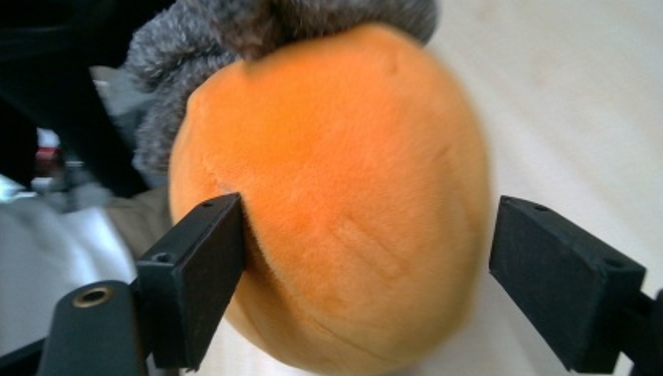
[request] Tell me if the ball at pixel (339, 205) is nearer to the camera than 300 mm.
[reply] yes
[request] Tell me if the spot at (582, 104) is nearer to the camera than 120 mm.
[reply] no
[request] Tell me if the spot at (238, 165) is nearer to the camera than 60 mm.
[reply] no
